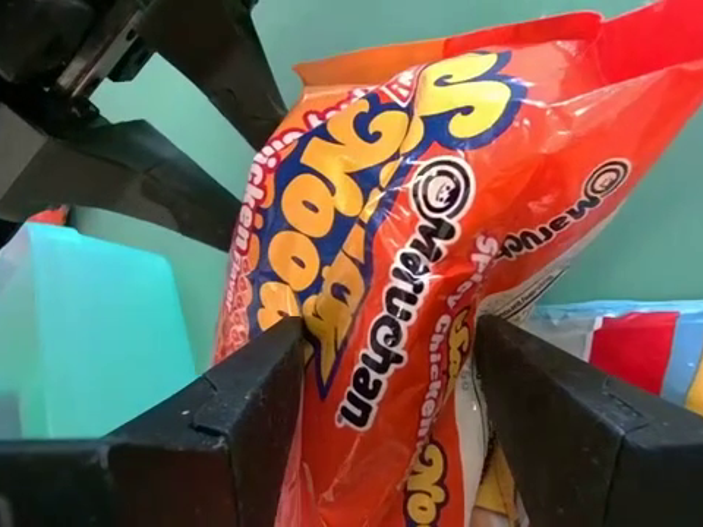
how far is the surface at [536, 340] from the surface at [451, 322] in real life 1.8cm
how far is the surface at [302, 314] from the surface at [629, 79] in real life 7.4cm
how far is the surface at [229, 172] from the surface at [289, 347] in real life 16.0cm
